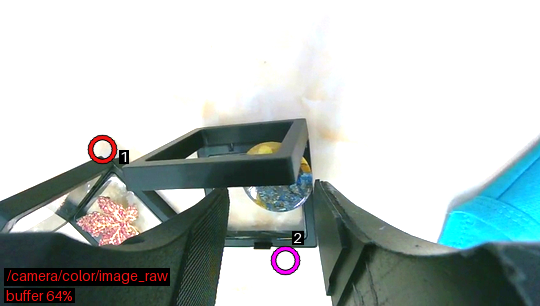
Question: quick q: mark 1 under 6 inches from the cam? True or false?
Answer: False

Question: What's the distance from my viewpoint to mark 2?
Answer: 7.4 inches

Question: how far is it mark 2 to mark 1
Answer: 6.0 inches

